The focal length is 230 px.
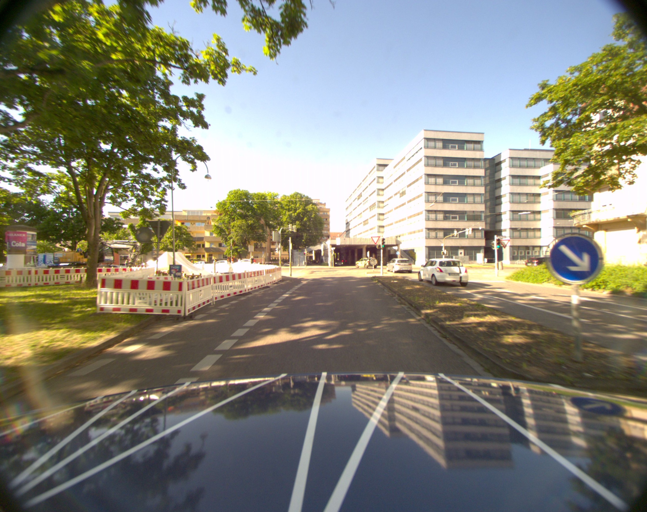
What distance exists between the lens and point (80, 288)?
1156cm

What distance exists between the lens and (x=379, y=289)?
11.6 metres

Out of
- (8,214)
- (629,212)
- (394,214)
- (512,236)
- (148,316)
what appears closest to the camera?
(148,316)

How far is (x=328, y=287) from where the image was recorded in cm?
1280

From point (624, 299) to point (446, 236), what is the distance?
33.0 m

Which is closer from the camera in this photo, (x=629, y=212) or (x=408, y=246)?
(x=629, y=212)

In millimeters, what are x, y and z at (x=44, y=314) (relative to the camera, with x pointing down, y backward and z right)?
(1597, -6449, -7966)

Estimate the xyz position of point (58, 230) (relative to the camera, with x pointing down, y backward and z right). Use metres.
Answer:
(-3.13, -25.79, -30.22)

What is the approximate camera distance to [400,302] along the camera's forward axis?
7.91m

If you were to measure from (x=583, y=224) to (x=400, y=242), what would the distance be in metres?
32.1

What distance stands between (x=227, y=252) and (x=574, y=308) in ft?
171

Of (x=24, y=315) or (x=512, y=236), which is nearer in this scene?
(x=24, y=315)

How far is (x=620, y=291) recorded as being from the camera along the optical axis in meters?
9.54

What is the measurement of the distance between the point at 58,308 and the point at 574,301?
18407 mm

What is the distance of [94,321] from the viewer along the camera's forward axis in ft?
18.7

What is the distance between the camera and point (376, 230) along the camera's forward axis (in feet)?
232

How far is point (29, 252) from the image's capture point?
1722 centimetres

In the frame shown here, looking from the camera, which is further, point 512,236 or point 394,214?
point 394,214

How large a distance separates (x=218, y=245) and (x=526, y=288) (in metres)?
58.2

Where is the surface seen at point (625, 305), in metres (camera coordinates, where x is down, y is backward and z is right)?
(1.68, -8.05, 10.64)

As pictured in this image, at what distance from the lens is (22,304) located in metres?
8.11

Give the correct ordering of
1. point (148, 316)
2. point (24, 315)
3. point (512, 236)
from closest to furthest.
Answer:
point (148, 316), point (24, 315), point (512, 236)

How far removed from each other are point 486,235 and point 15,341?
222ft
